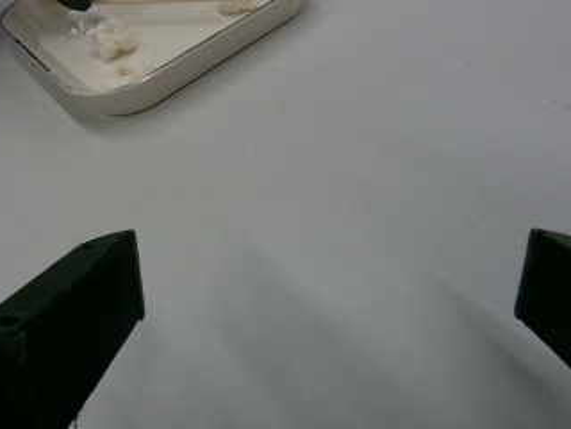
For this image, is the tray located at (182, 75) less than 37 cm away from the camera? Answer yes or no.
yes
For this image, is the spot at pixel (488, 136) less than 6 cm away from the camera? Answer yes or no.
no
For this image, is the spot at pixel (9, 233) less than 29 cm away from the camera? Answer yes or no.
yes
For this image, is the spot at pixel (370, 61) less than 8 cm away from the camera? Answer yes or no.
no
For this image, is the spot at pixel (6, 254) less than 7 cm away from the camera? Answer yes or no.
no
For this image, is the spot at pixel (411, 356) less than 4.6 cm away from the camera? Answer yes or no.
no
